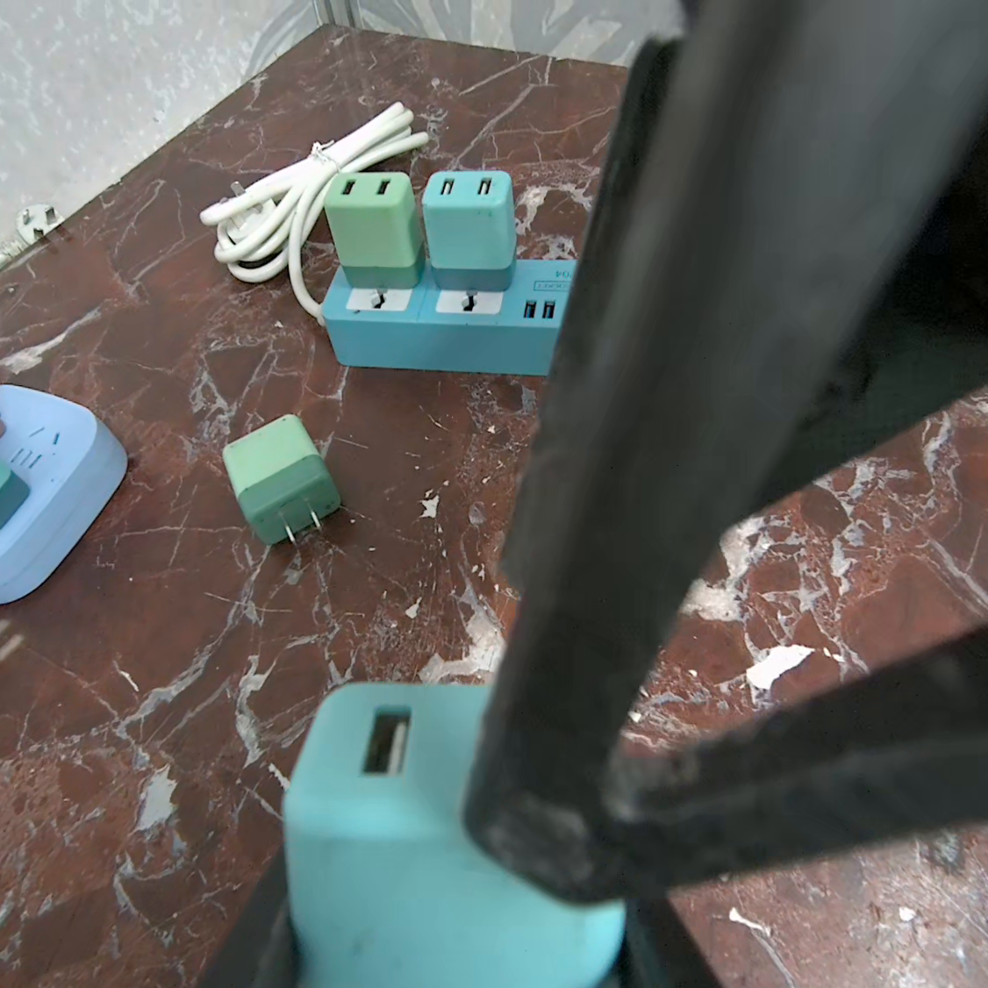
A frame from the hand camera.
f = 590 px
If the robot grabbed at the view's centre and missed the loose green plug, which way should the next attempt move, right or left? Left
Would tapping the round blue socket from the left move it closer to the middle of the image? Yes
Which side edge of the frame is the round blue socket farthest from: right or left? Right
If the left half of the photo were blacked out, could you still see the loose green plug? No
